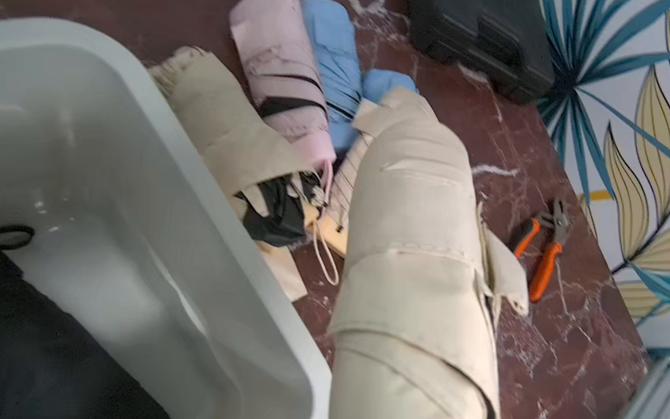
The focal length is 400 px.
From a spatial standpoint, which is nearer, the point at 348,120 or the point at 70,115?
the point at 70,115

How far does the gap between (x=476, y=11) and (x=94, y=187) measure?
483 millimetres

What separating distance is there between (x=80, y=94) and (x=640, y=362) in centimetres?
74.5

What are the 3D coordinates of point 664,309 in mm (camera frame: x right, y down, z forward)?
(548, 152, 570)

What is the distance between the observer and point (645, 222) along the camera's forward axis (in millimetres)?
579

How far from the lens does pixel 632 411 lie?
0.490m

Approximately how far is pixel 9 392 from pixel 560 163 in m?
0.697

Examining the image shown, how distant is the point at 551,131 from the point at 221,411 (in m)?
0.684

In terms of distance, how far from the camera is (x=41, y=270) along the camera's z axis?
29.0cm

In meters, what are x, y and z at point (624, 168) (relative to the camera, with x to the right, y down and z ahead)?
(0.476, -0.065, 0.595)

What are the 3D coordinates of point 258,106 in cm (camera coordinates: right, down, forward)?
(-6.5, -8.6, 39.8)

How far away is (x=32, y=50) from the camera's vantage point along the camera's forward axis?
0.200m

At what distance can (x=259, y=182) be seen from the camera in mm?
313

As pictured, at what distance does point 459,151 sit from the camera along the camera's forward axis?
0.417ft

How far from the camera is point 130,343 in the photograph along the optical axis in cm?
29.1

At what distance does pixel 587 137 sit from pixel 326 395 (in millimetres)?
661

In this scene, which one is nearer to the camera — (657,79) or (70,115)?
(70,115)

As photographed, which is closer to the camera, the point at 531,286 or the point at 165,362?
the point at 165,362

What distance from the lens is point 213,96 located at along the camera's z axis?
0.330 m

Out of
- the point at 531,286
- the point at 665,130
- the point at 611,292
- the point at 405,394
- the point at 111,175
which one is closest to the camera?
the point at 405,394

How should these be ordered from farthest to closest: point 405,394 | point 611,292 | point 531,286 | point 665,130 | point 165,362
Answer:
point 611,292 > point 665,130 > point 531,286 > point 165,362 > point 405,394

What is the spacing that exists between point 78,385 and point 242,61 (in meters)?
0.275

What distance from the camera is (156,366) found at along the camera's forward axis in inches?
11.44
